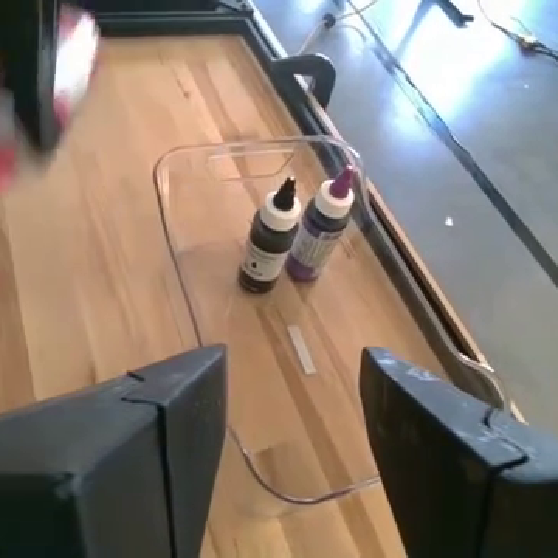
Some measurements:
The tub at pixel (197,310) — left of the gripper or not? Return JSON.

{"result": true}

Robot self-check: advance 40 centimetres in gripper direction; still short of the tub at pixel (197,310)? Return JSON.

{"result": false}

